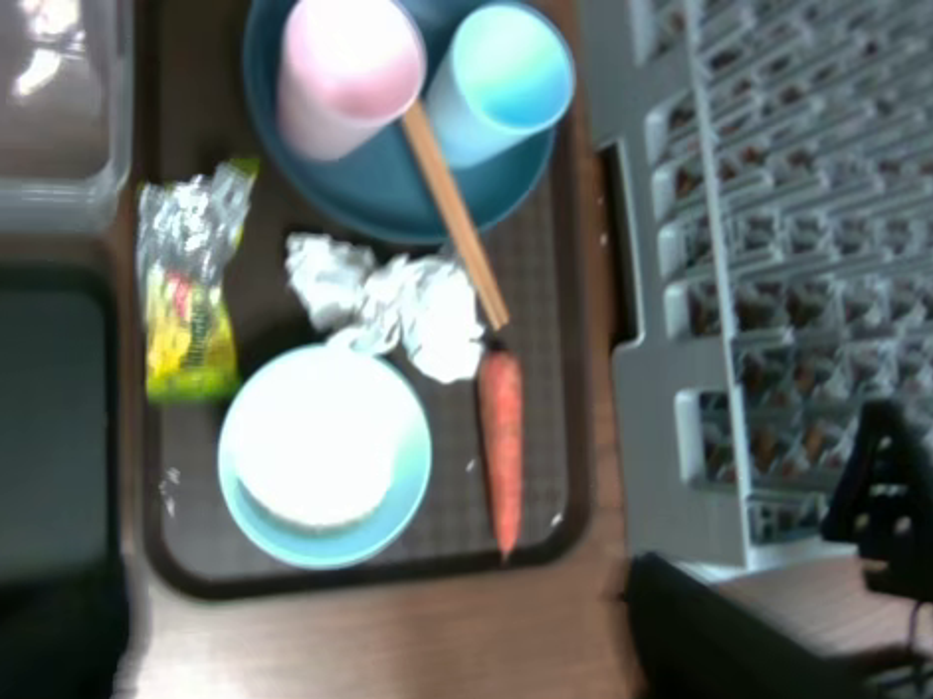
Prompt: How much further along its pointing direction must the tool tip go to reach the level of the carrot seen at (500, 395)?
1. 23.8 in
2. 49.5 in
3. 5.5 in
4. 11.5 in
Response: 4

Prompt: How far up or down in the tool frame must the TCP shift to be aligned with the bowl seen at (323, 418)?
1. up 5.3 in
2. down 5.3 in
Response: 2

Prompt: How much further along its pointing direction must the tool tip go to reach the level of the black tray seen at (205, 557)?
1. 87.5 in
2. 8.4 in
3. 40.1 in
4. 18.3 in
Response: 2

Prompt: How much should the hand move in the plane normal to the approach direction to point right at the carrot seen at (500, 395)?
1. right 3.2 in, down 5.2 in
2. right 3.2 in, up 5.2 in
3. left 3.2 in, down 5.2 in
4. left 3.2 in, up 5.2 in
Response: 1

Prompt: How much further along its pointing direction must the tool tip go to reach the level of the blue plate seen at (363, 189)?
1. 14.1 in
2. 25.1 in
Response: 1

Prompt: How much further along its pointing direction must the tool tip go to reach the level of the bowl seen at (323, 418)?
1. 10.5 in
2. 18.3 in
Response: 1

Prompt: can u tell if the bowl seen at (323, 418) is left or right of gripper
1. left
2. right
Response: 1

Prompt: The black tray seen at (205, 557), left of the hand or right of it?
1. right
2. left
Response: 2

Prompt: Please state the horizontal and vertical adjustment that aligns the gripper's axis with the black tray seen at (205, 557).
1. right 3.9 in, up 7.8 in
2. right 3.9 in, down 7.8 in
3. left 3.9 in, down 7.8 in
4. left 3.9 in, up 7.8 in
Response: 3

